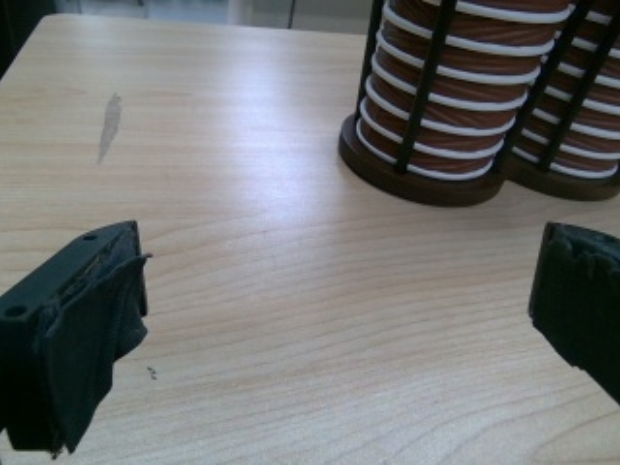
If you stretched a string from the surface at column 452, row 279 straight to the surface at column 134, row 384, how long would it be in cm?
14.0
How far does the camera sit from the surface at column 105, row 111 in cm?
26.9
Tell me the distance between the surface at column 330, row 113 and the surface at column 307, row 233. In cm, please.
14.7
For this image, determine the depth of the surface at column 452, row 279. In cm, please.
19.6
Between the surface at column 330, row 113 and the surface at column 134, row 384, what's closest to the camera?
surface at column 134, row 384
